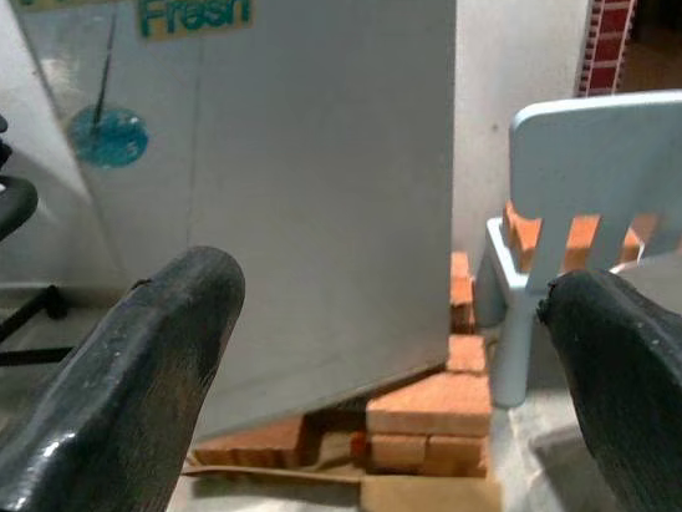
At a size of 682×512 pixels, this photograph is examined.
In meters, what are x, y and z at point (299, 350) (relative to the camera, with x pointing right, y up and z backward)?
(-0.060, -0.136, -0.723)

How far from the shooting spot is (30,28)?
1.422 ft

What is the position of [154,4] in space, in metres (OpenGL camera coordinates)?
(-0.167, 0.225, -0.449)

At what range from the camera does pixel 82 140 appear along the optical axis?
48.5cm

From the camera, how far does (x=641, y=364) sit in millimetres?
71

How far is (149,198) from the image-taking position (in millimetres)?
531

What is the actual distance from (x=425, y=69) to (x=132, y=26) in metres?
0.295

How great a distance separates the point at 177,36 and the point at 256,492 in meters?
0.764

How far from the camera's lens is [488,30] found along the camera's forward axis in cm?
92.3

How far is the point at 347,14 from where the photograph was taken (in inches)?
19.55

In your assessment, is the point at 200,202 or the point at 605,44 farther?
the point at 605,44

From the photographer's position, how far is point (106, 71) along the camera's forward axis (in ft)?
1.520

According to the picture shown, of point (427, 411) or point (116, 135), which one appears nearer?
point (116, 135)

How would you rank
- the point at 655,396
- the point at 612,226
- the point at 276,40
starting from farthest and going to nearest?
1. the point at 612,226
2. the point at 276,40
3. the point at 655,396

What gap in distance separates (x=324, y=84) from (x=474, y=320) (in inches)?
26.60

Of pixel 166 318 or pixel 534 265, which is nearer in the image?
pixel 166 318

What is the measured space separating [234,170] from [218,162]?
0.019 meters

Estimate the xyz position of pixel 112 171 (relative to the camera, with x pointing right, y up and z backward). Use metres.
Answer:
(-0.231, 0.085, -0.507)

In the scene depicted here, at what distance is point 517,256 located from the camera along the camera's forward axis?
0.908m

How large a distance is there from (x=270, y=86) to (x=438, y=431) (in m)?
0.596

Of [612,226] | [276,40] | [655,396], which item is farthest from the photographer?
[612,226]

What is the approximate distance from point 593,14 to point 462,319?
607 millimetres

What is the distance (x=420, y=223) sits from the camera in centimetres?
66.1
